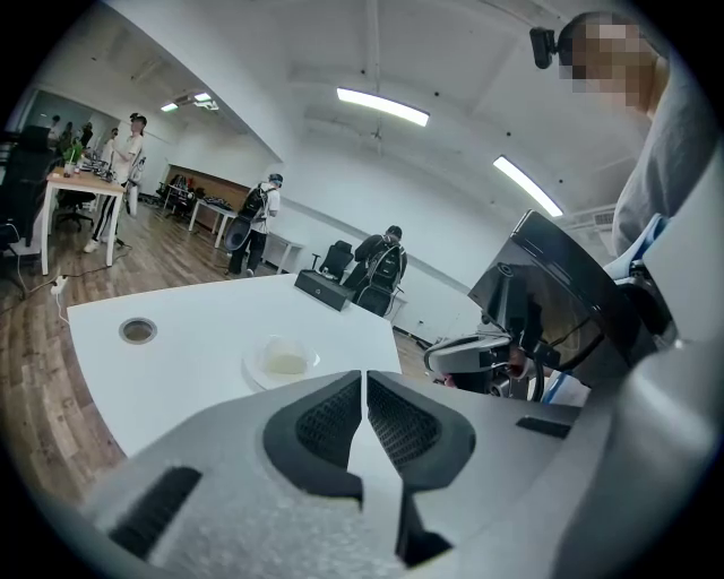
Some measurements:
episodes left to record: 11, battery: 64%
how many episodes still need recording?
11 episodes

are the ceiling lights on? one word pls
Yes

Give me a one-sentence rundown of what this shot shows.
A fisheye view from a gripper over a white table holding a plate with a pale item on it, with several people standing around a bright office behind.

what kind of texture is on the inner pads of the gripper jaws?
black, bumpy grid texture

What's the spatial distance between the point at (368,199) and the plate at (281,361) in metres?
3.11

What's the distance to the point at (377,134) from the camera position in metres?
2.23

